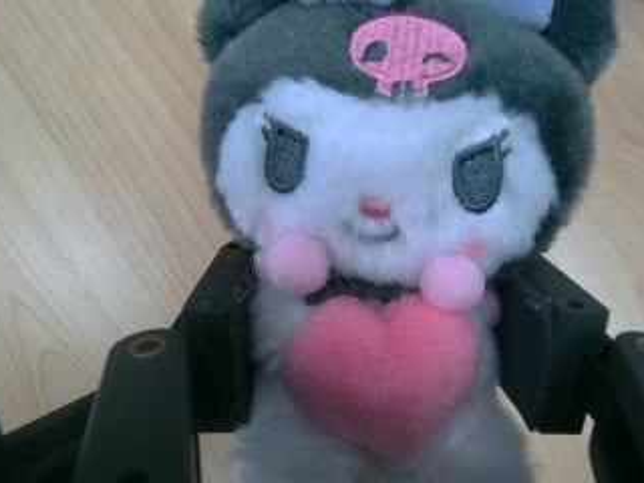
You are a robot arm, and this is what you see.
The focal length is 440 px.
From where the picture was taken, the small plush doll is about 6.8 centimeters away.
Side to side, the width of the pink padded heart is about 2.8 centimeters.
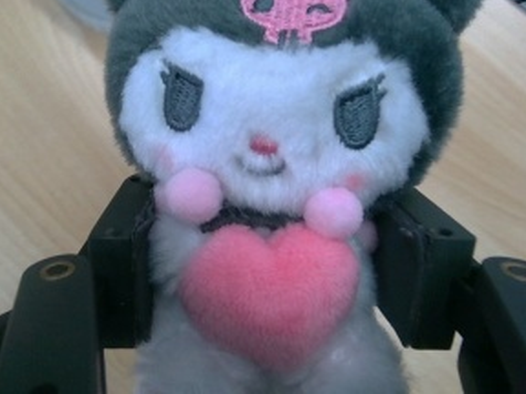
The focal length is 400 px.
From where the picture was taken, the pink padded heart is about 6.8 centimeters away.
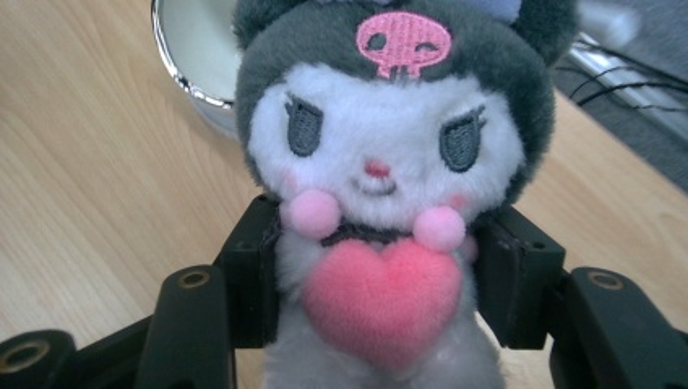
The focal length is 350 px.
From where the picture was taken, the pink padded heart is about 6.9 centimeters away.
